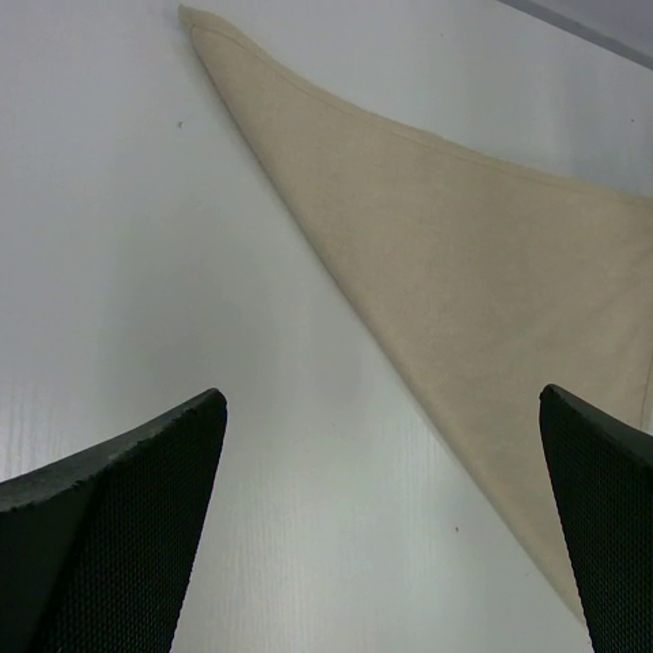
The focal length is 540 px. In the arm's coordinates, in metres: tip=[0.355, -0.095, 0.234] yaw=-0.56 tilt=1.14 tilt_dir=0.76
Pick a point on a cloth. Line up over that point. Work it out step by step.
Cloth: pixel (504, 279)
Spot straight below the gripper: (214, 422)
Gap right in the image ≈ 0.245 m
Gap up in the image ≈ 0.130 m
Image right, in the arm's axes = (cos(yaw), sin(yaw)) = (cos(-0.56), sin(-0.56)) = (0.847, -0.531)
Image up, in the arm's axes = (-sin(yaw), cos(yaw)) = (0.531, 0.847)
Move = gap right · image right + gap up · image up = 0.245 · (0.847, -0.531) + 0.130 · (0.531, 0.847) = (0.277, -0.020) m
New position = tip + move = (0.355, -0.095) + (0.277, -0.020) = (0.632, -0.115) m
Distance to move = √(0.277² + (-0.020)²) = 0.278 m
Lined up to begin with (within 0.02 m)? 0.278 ≥ 0.02, so no
